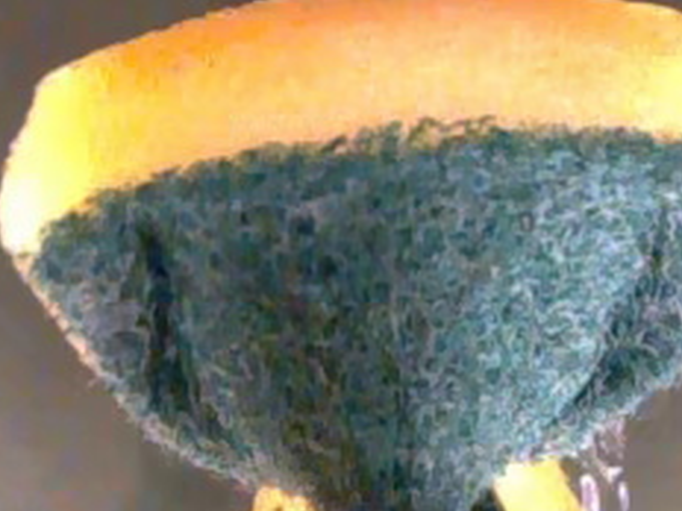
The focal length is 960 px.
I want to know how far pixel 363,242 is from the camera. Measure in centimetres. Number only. 6.6
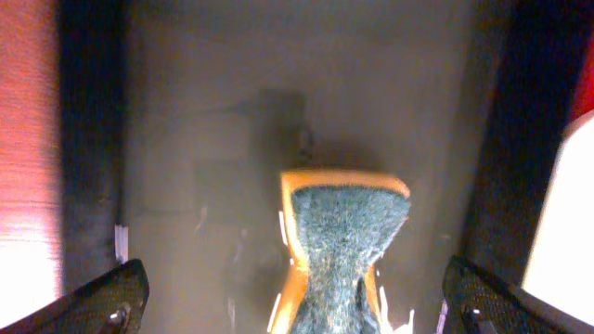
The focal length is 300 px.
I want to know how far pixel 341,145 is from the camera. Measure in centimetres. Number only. 14.9
